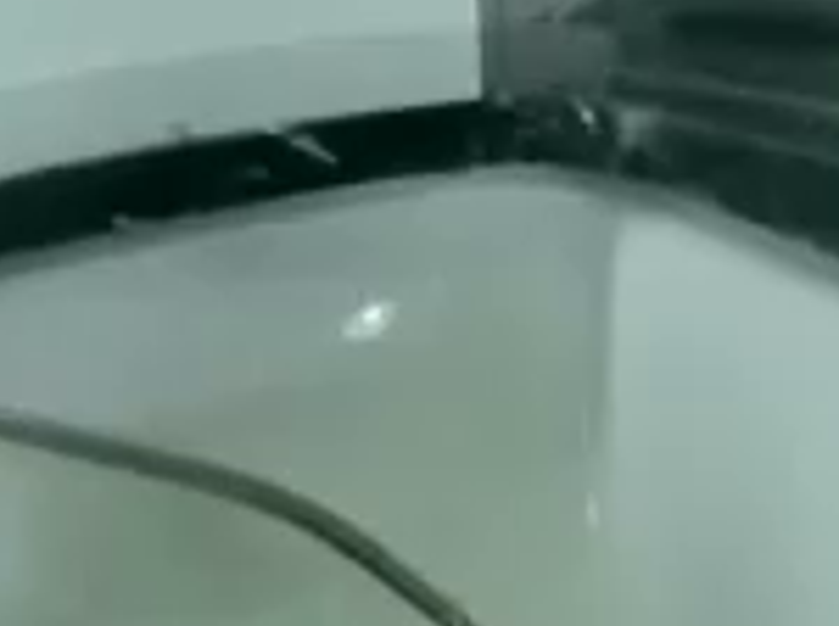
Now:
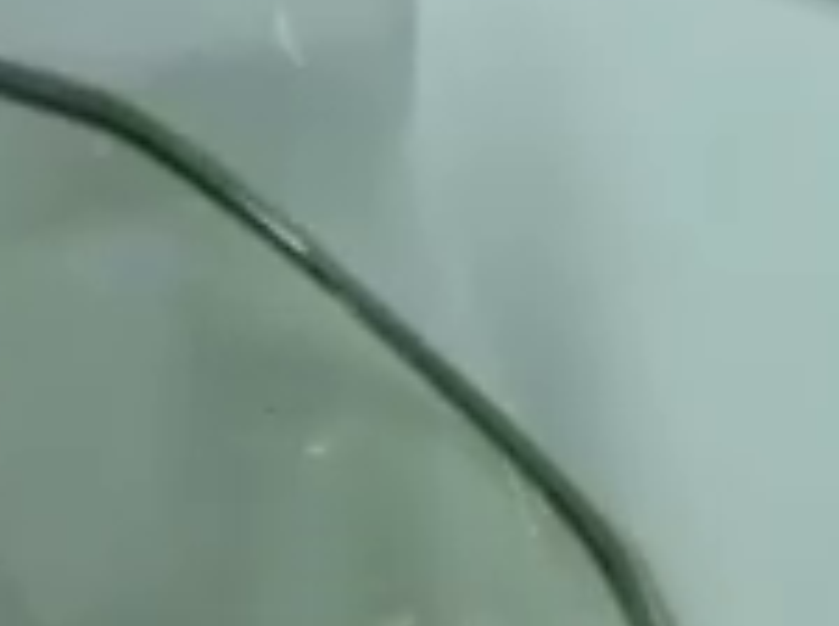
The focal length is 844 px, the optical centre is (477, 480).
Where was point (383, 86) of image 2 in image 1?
[576, 426]
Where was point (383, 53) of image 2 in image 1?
[575, 390]
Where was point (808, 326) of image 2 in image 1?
out of view
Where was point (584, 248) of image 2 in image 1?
out of view
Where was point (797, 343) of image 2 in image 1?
out of view
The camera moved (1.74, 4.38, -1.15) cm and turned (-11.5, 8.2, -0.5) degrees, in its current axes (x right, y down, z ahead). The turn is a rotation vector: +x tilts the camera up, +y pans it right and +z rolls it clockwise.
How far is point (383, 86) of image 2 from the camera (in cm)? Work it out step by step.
Match in image 1: (576, 426)
Lens distortion: too large to triangulate
Estimated depth ≈ 18.1 cm
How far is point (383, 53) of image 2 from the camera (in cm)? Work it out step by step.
Match in image 1: (575, 390)
Lens distortion: too large to triangulate
Estimated depth ≈ 17.9 cm
